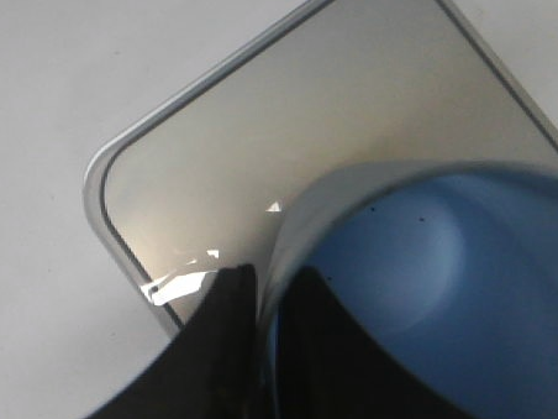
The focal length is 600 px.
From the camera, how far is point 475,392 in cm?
16.0

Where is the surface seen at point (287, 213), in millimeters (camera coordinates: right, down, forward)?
(3, 1, 192)

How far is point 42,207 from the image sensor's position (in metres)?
0.227

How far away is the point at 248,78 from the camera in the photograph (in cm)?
19.3

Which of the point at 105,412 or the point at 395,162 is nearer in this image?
the point at 105,412

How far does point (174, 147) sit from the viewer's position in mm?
191

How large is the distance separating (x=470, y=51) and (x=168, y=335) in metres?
0.145

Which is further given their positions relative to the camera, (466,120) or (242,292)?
(466,120)

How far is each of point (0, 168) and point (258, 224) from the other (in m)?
0.107

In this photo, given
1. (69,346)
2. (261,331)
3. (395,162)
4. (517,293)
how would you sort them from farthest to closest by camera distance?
(69,346)
(395,162)
(517,293)
(261,331)

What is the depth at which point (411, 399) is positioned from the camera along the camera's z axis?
0.072m

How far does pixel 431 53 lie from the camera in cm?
19.8

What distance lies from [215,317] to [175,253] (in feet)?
0.314

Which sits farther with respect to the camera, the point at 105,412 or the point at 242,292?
the point at 242,292

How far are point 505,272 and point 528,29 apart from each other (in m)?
0.119

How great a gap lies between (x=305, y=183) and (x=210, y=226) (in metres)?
0.033

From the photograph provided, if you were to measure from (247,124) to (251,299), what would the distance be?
3.72 inches

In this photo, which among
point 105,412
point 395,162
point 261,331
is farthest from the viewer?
point 395,162

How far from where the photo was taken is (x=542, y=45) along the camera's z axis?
0.785 feet

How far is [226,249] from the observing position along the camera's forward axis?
7.50 inches

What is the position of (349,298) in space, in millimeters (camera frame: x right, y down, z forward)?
(22, 27, 189)

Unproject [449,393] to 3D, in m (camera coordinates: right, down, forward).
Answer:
(0.044, 0.048, 0.163)

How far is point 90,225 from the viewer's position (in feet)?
0.747
